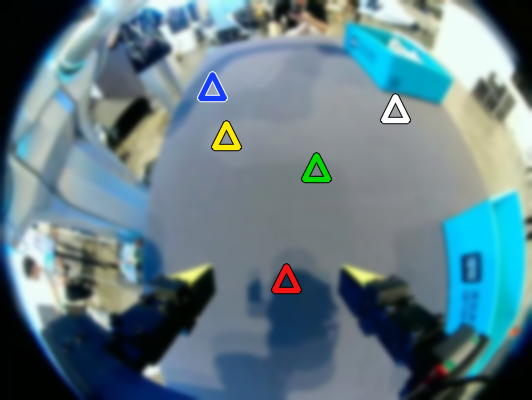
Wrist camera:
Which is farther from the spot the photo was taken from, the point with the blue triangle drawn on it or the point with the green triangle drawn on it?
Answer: the point with the blue triangle drawn on it
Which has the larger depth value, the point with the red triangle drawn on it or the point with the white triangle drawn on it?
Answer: the point with the white triangle drawn on it
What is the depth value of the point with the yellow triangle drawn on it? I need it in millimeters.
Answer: approximately 358 mm
